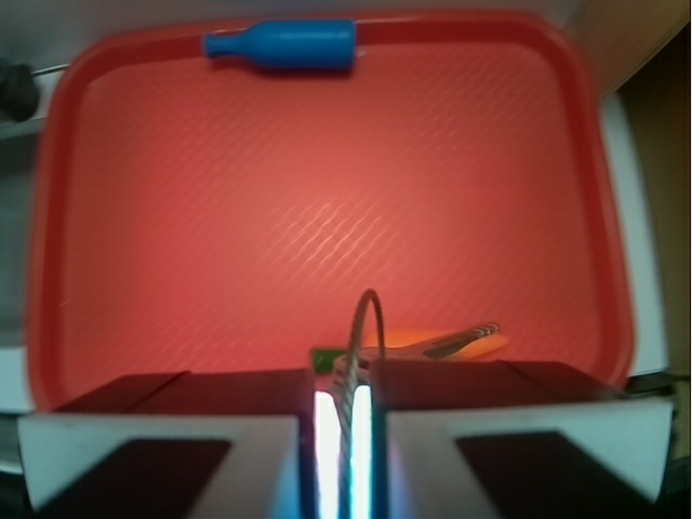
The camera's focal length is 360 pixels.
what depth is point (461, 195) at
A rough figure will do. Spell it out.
twenty-six centimetres
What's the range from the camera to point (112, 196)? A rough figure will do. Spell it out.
twenty-six centimetres
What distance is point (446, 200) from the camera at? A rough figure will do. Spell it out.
twenty-six centimetres
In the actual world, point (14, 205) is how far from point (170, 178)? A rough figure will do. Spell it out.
thirteen centimetres
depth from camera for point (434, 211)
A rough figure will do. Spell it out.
twenty-five centimetres
